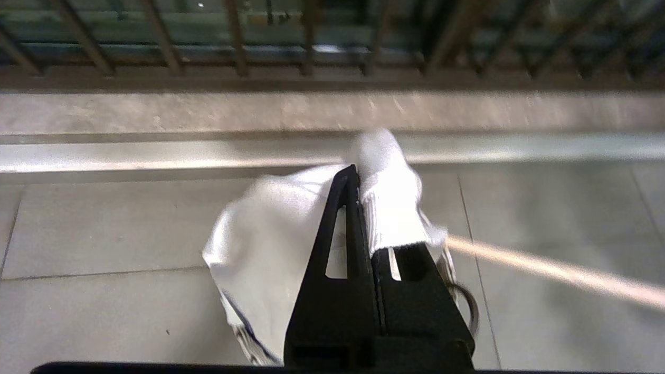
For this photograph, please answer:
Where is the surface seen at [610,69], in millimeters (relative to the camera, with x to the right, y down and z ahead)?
(639, -269, 791)

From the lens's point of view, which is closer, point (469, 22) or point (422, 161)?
point (469, 22)

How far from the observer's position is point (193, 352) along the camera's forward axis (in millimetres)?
794

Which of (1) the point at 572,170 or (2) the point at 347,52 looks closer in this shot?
(2) the point at 347,52

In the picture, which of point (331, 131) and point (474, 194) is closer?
point (331, 131)

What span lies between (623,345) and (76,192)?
1500 mm

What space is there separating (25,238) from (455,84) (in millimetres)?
1095

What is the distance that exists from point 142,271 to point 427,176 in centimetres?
81.2

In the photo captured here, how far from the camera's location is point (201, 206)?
92.5 cm

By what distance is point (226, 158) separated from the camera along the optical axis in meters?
0.874

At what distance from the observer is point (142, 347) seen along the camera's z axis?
78.4 centimetres

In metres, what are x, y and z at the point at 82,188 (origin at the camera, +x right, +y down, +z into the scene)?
(-0.667, 0.004, 0.908)

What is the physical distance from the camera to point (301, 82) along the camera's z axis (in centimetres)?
71.3

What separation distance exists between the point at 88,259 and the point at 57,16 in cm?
56.2

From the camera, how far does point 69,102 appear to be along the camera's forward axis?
689mm

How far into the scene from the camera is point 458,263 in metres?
0.947

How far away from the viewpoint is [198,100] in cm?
72.1
